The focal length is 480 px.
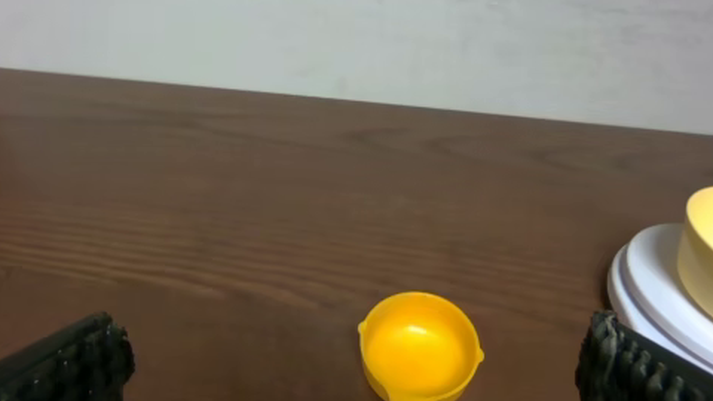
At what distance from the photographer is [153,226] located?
36.9cm

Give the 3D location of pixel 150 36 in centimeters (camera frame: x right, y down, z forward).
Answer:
(-25.4, -20.3, 58.4)

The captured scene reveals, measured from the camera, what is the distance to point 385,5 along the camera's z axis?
0.546 metres

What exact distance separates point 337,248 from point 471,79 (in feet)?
1.091

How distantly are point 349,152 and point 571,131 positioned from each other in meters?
0.265

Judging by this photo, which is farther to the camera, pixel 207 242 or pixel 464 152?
pixel 464 152

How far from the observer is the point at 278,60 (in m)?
0.592

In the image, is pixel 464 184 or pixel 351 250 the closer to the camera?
pixel 351 250

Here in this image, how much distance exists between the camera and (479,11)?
54.2 cm

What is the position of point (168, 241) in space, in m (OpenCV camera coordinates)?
(-0.138, 0.030, 0.356)

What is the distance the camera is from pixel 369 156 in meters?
0.473

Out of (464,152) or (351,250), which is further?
(464,152)

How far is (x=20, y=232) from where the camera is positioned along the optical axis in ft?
1.159

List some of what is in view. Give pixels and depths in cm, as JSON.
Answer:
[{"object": "scoop", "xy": [418, 352], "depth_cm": 29.1}]

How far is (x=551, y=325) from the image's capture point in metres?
0.313

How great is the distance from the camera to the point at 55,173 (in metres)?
0.419

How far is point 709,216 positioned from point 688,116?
1.176ft

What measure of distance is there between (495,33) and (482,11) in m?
0.031
